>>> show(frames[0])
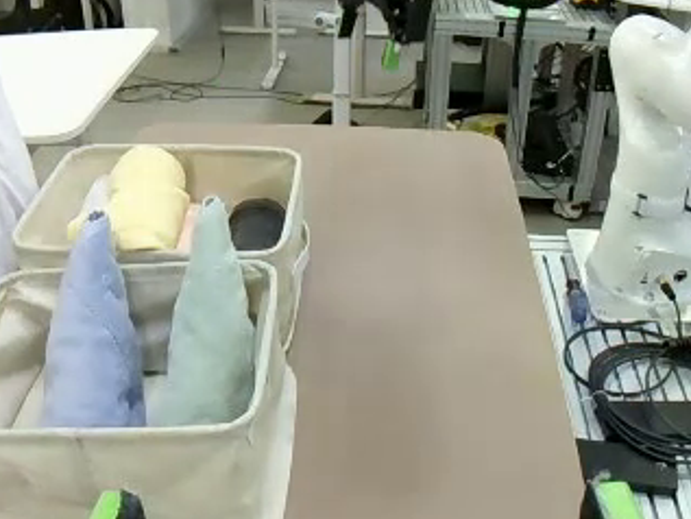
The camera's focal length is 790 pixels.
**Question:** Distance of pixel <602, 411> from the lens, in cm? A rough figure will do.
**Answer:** 93cm

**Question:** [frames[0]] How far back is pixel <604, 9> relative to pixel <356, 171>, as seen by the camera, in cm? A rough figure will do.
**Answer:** 135cm

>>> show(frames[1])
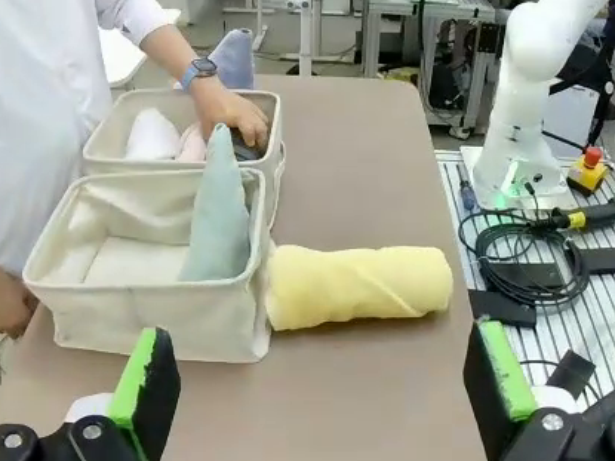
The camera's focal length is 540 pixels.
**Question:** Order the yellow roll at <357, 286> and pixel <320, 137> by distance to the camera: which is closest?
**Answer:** the yellow roll at <357, 286>

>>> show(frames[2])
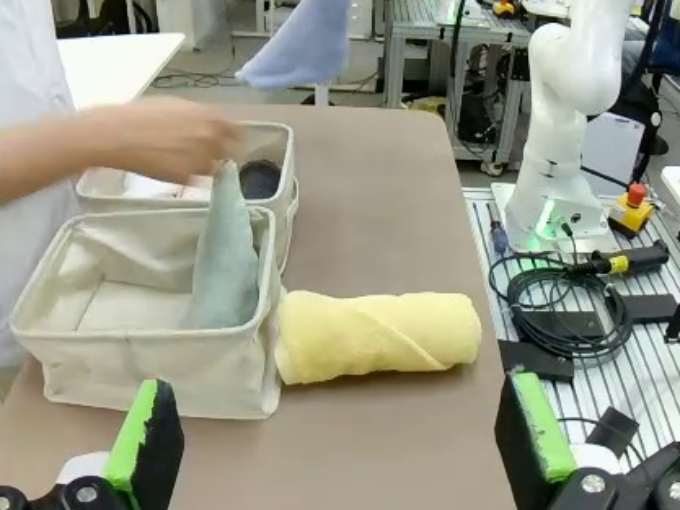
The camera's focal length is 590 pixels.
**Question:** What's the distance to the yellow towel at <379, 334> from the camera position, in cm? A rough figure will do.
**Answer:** 64cm

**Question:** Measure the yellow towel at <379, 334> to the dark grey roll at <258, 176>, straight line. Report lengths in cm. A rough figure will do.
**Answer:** 35cm

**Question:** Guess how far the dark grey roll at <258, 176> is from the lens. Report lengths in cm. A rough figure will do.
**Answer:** 87cm

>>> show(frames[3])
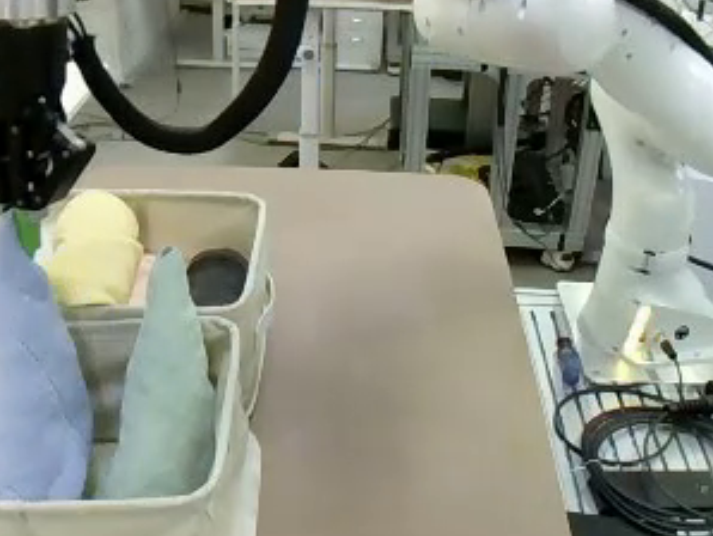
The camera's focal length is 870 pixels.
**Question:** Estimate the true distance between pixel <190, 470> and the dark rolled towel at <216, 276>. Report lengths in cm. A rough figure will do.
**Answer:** 28cm

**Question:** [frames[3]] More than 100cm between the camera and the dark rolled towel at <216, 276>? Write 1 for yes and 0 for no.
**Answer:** 0

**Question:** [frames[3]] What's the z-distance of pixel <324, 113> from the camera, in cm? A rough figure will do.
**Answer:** 387cm

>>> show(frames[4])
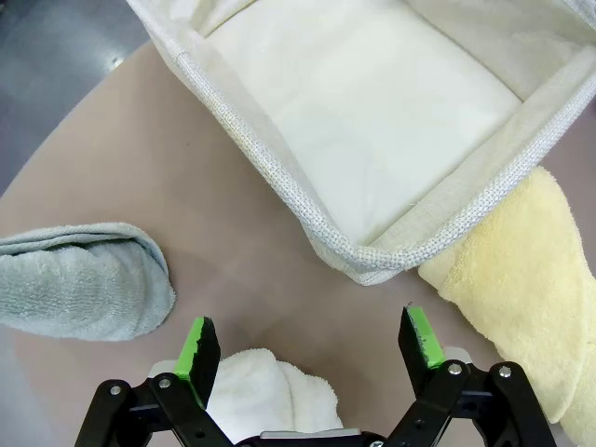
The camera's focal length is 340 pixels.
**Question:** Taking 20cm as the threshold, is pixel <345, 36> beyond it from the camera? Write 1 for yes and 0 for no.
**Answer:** 1

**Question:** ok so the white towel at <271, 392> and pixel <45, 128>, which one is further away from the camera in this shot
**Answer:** pixel <45, 128>

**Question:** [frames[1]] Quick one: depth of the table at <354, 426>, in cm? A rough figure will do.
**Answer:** 57cm

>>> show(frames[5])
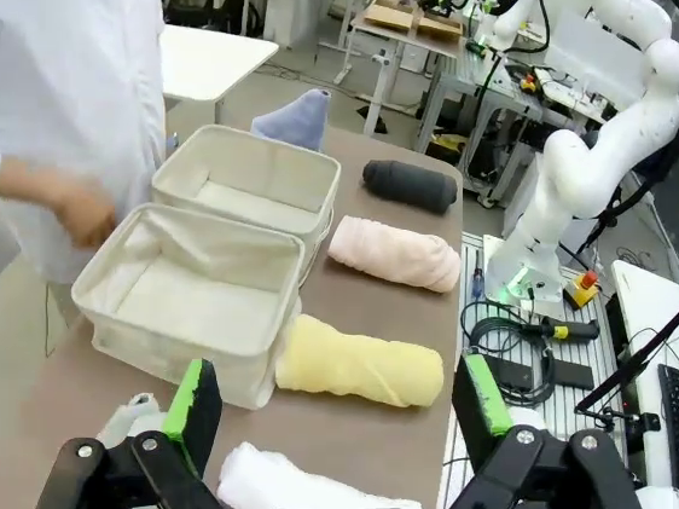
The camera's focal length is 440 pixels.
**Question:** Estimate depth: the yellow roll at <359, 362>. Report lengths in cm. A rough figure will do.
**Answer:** 57cm

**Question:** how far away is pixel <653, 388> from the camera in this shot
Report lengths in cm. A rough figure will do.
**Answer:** 83cm

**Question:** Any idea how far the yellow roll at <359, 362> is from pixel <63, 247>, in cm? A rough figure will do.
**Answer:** 53cm

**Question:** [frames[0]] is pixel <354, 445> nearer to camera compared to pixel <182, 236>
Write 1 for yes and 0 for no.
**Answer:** 1

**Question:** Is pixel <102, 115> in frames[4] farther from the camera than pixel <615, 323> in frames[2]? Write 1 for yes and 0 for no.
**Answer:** 0

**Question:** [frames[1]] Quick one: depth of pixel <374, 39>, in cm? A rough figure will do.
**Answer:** 243cm

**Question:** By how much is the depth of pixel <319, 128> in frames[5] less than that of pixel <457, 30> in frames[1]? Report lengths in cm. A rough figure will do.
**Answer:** 172cm

